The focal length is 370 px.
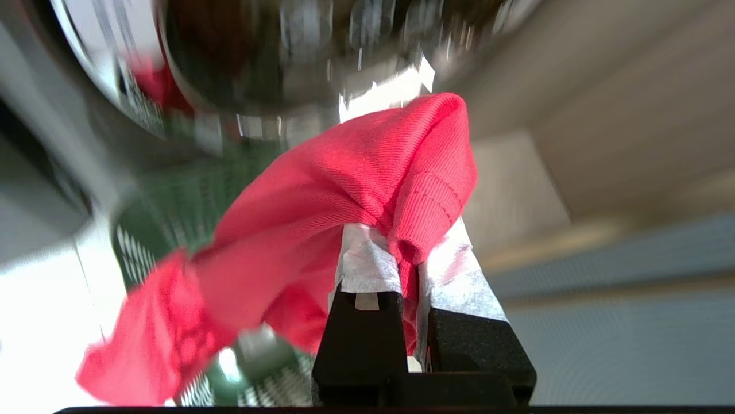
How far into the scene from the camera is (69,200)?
58.1cm

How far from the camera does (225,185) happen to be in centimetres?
57.0
